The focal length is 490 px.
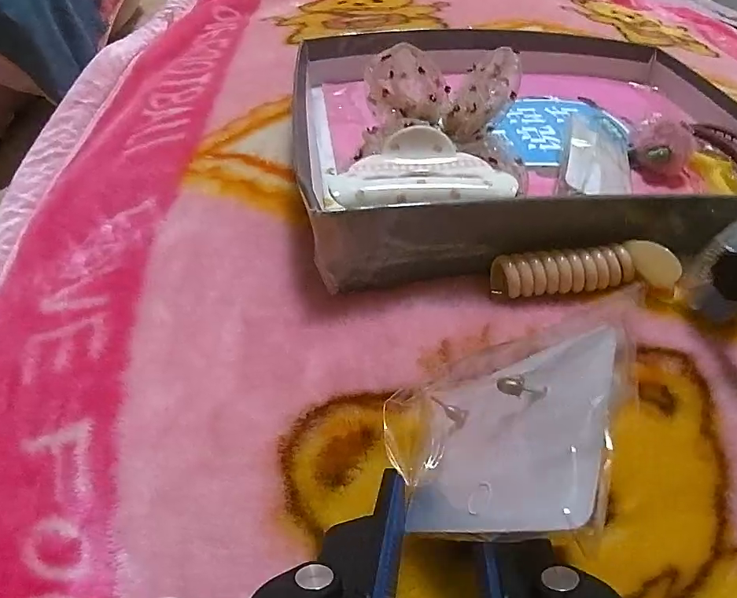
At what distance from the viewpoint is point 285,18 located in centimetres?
49.1

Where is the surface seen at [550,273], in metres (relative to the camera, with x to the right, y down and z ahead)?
(0.069, -0.011, 0.178)

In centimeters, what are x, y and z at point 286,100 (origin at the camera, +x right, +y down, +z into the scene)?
(-6.2, -14.4, 32.9)

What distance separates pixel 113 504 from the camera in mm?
138

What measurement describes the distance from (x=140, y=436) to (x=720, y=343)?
226mm

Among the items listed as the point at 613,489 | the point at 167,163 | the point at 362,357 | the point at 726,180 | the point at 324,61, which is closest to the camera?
the point at 613,489

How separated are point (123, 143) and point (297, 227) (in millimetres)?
196

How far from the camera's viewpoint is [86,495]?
142mm

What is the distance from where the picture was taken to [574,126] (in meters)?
0.24

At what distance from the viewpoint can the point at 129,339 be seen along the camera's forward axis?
186 mm

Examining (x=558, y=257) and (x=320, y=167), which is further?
(x=320, y=167)

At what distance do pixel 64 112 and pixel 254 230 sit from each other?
270 millimetres

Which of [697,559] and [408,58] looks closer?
[697,559]

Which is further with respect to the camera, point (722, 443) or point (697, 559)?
point (722, 443)

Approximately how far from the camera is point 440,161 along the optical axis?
20.1cm

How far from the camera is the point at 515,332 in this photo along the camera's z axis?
171 mm

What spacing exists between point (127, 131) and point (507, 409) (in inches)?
13.97

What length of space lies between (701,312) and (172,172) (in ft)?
0.97

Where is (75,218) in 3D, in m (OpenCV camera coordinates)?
(-0.184, -0.056, 0.262)

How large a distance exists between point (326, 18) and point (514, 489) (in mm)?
527

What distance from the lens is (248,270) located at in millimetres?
207

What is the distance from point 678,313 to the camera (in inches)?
6.74

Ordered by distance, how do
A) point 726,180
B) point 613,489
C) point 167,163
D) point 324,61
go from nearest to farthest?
point 613,489, point 726,180, point 167,163, point 324,61
